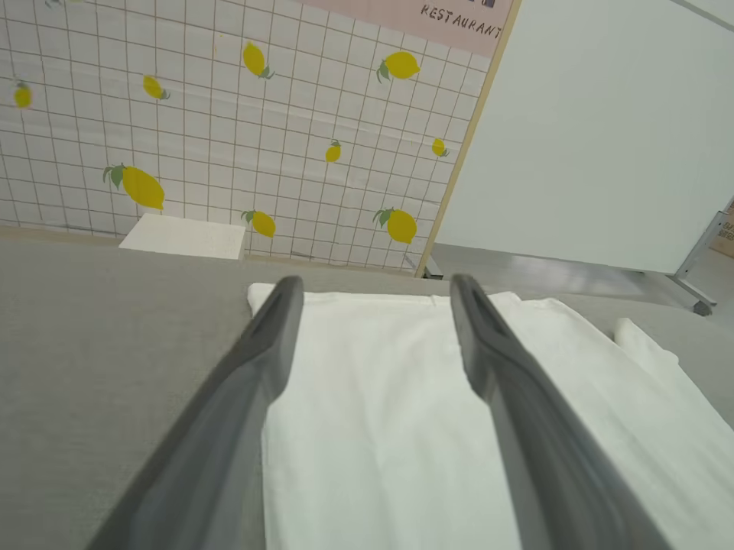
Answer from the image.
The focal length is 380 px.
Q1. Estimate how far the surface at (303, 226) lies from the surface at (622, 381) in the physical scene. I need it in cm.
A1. The distance is about 69.3 cm.

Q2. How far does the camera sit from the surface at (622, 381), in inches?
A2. Roughly 13.7 in from the viewpoint.

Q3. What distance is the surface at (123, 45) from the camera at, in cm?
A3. Its depth is about 61.8 cm.

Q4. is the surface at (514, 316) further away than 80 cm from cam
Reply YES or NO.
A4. NO.

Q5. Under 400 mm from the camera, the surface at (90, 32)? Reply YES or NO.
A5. NO.

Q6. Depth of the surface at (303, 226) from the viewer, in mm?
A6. Approximately 879 mm.

